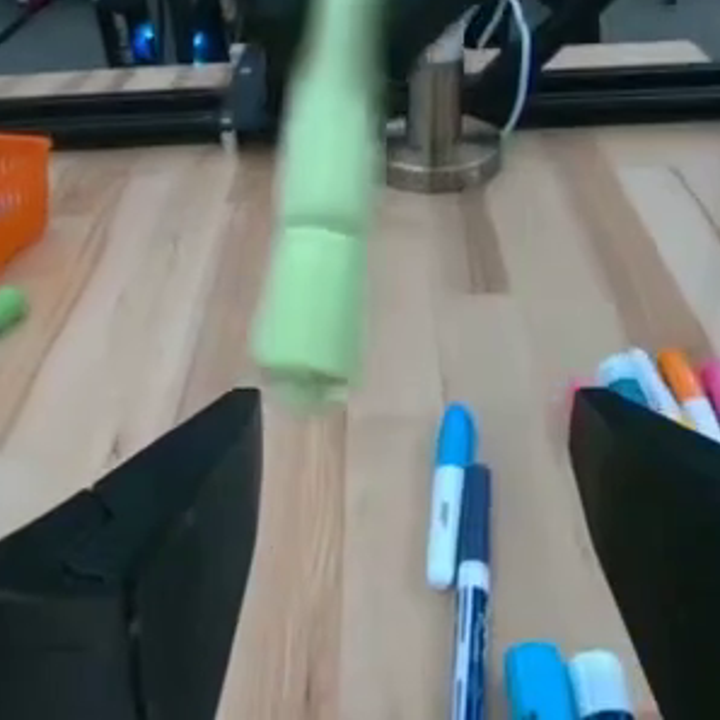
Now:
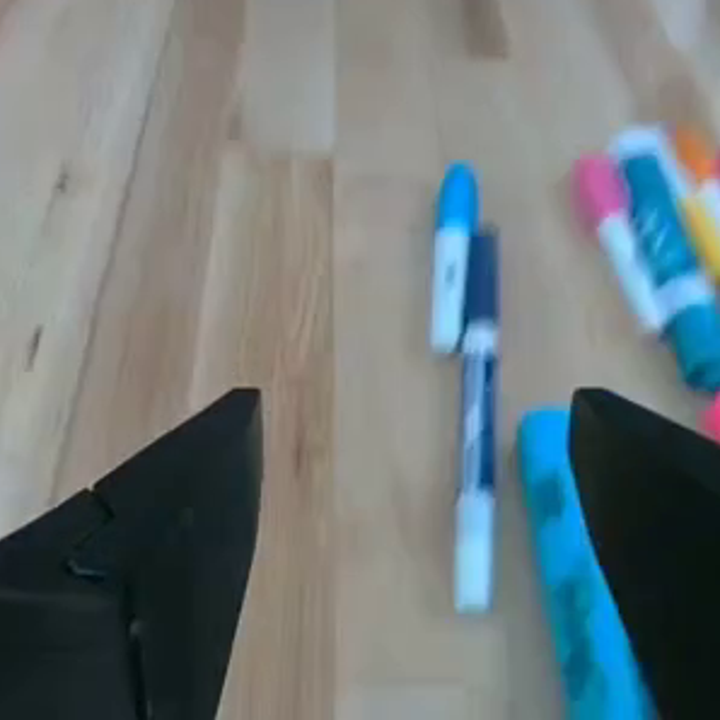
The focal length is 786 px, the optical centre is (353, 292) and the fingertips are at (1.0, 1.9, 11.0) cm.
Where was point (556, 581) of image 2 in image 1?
out of view
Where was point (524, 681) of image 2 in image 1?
out of view
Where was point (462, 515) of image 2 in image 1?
out of view
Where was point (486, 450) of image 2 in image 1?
[474, 685]
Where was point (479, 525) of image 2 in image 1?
out of view
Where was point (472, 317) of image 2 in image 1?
[465, 552]
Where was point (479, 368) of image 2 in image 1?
[469, 604]
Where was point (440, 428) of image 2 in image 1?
[434, 664]
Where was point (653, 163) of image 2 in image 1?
[637, 384]
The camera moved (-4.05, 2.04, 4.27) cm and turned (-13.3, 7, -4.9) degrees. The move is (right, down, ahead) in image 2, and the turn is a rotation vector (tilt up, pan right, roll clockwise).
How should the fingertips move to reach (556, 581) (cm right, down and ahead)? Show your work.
Match in image 1: out of view, so can't triangulate
Depth by eye ≈ 19.6 cm
Right of the camera = (x − centre x) × depth ÷ focal length = (556 − 353) × 19.6 ÷ 786 = 5.1 cm
Down from the camera = (y − centre y) × depth ÷ focal length = (581 − 292) × 19.6 ÷ 786 = 7.2 cm
Offset = (right, down, depth) − fingertips = (5.1, 7.2, 19.6) − (1.0, 1.9, 11.0) = (4.1, 5.3, 8.6) cm
Between the fingers? no
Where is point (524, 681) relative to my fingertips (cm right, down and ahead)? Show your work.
Match in image 1: out of view, so can't triangulate
Depth by eye ≈ 19.0 cm
Right of the camera = (x − centre x) × depth ÷ focal length = (524 − 353) × 19.0 ÷ 786 = 4.1 cm
Down from the camera = (y − centre y) × depth ÷ focal length = (681 − 292) × 19.0 ÷ 786 = 9.4 cm
Offset = (right, down, depth) − fingertips = (4.1, 9.4, 19.0) − (1.0, 1.9, 11.0) = (3.1, 7.5, 8.0) cm
Between the fingers? no
